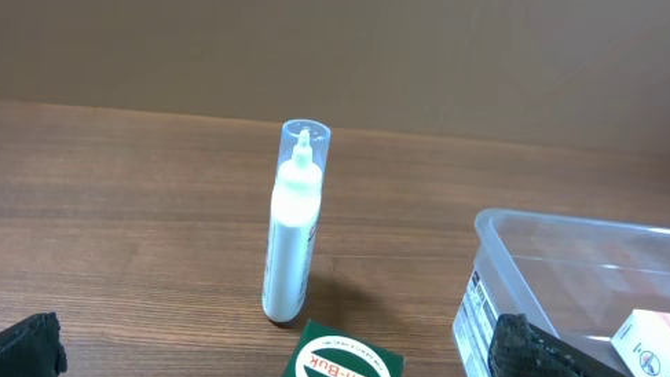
1. If this photo were rotated a quarter turn clockwise, which part would the container at (570, 271) end up in, top or bottom?
Bottom.
2. Would nudging the camera rightward bring the container at (570, 271) closer to the middle of the view?
Yes.
